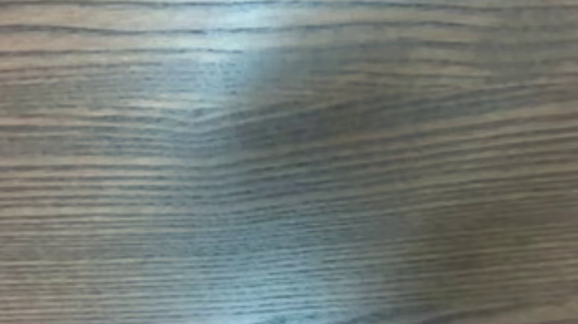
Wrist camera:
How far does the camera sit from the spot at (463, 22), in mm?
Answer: That's 218 mm.
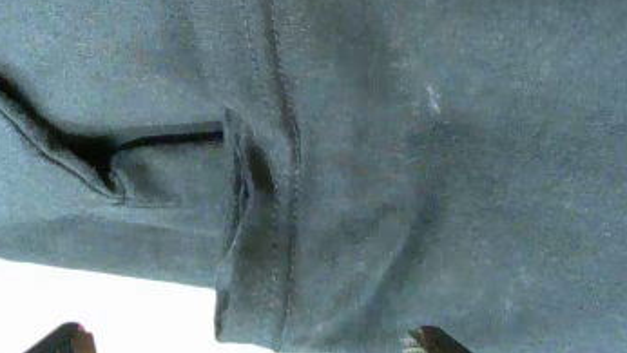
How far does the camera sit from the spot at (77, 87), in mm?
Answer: That's 162 mm.
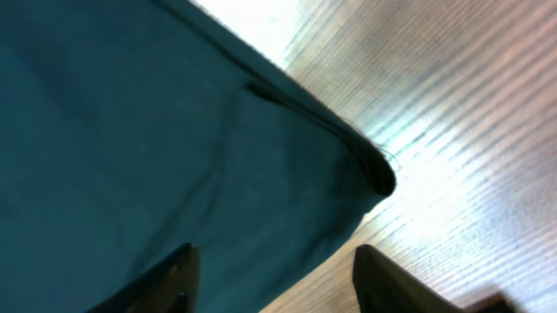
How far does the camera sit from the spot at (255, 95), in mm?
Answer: That's 190 mm.
